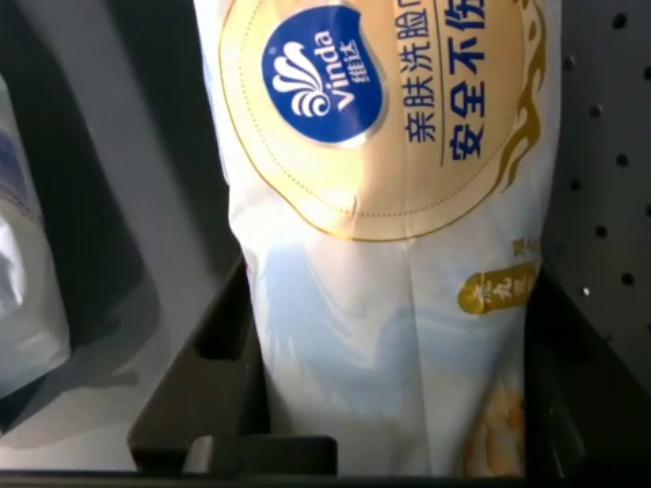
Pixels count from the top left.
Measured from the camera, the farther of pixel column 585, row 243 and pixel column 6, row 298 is pixel column 585, row 243.
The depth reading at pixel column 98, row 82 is 9 inches.
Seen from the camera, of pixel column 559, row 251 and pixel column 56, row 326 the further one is pixel column 559, row 251.
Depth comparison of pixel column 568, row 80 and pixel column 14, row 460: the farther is pixel column 568, row 80.
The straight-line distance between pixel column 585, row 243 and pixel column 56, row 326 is 9 inches.
